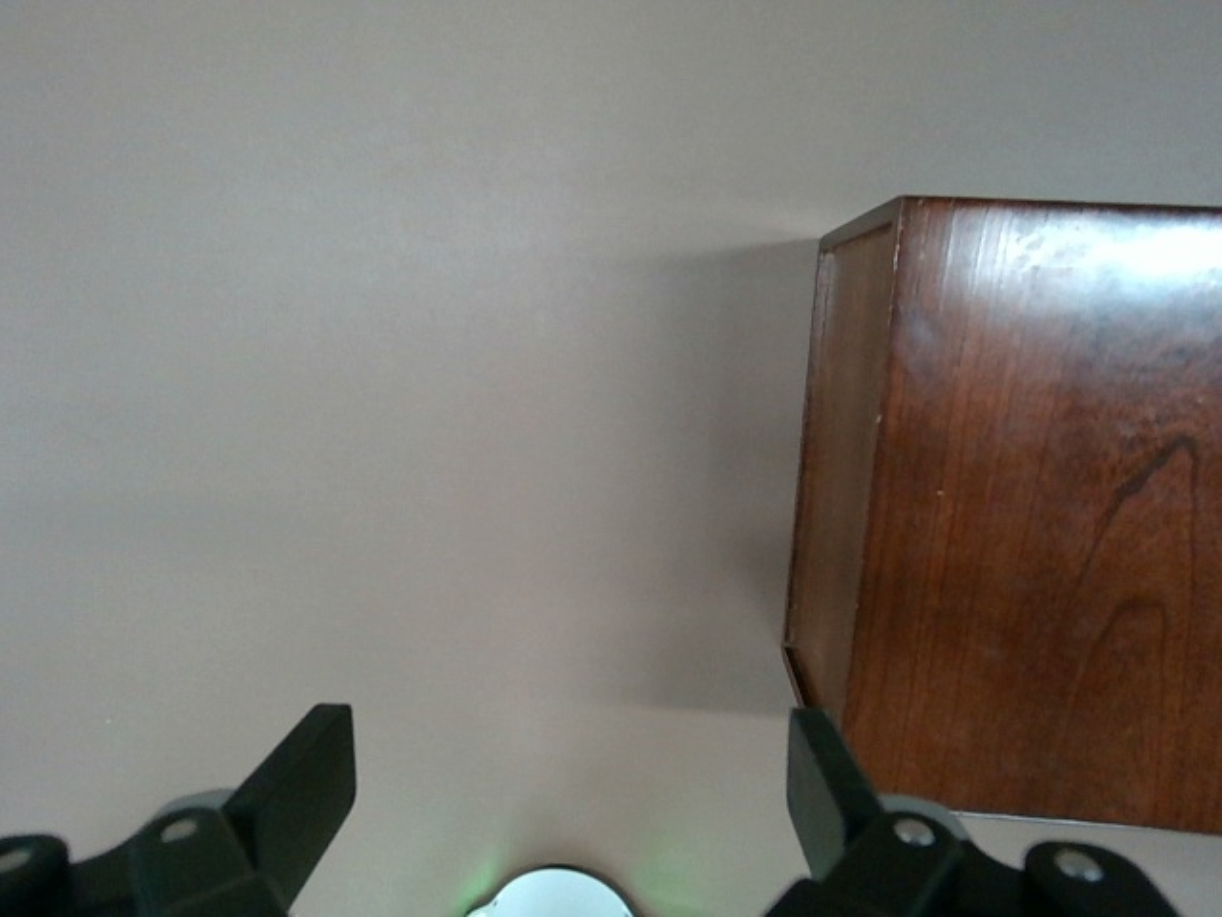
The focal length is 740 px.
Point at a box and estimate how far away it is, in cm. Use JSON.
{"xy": [1030, 499], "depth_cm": 39.0}
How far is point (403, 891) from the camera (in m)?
0.719
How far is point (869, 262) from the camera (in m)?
0.424
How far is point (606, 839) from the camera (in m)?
0.691
